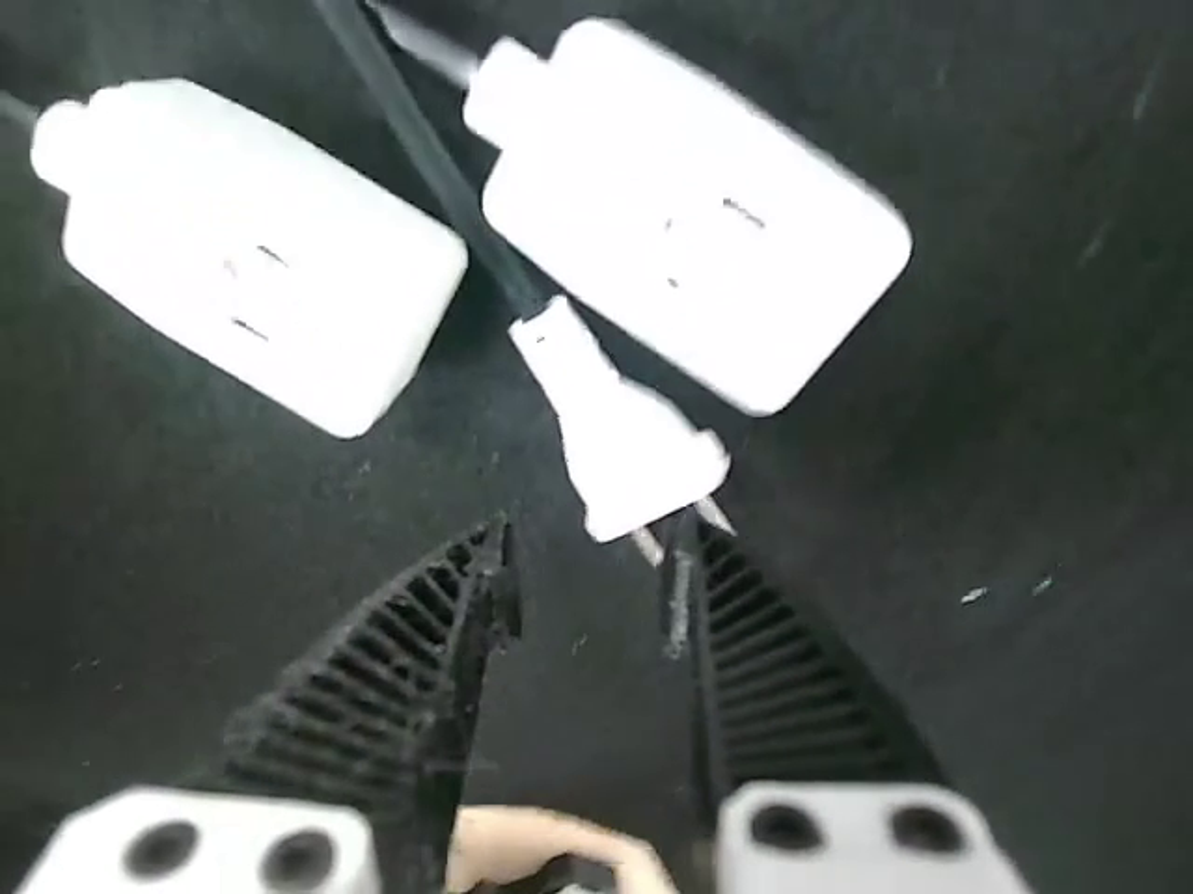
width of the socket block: 1.3 inches.
